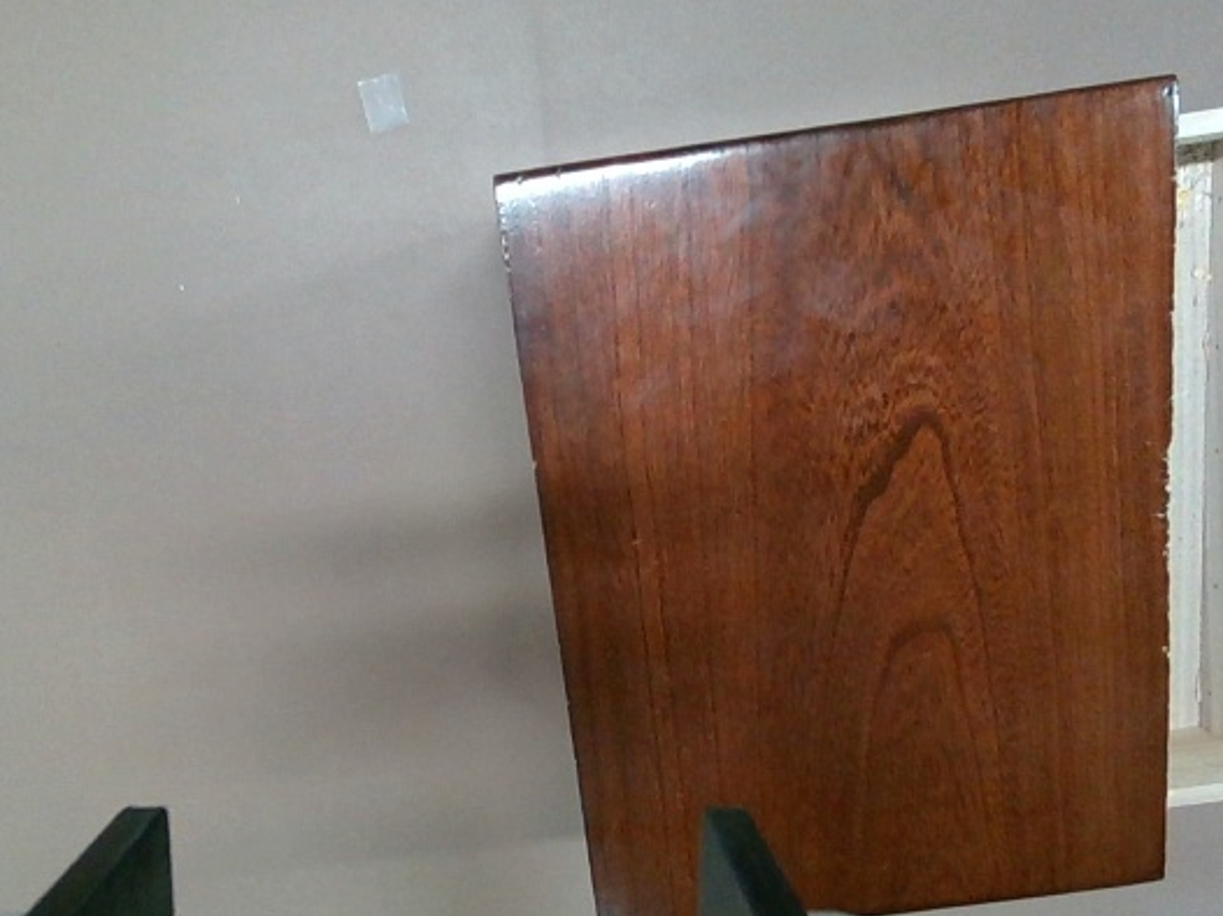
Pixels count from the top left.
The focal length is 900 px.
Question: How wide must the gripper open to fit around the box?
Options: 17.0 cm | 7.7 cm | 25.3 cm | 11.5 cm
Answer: 25.3 cm

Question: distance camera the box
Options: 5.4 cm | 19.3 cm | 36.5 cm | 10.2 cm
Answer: 36.5 cm

